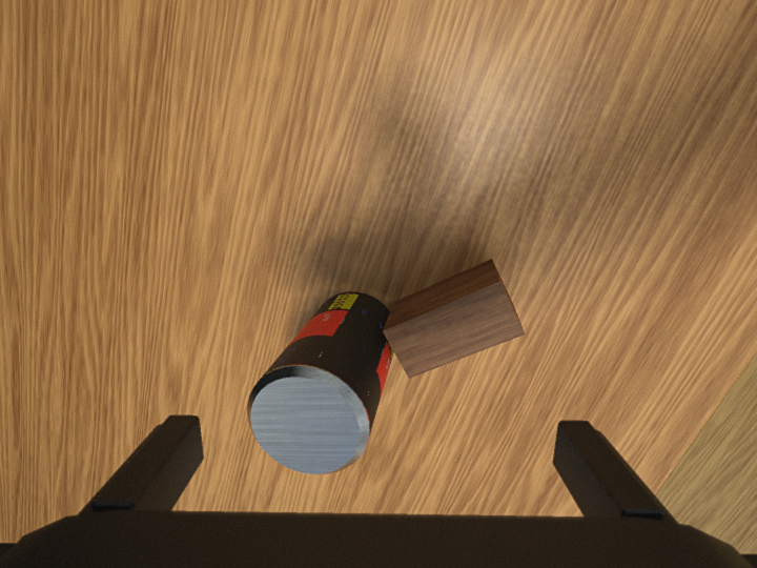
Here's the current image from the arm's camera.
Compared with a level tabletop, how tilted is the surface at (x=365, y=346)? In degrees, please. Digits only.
90

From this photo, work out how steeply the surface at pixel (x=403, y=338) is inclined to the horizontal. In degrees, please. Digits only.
0

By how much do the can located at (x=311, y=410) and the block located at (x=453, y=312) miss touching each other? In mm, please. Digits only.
4

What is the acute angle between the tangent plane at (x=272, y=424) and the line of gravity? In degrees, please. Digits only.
90

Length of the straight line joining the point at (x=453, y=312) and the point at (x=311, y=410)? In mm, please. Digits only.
101

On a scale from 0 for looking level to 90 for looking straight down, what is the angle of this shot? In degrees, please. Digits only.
70

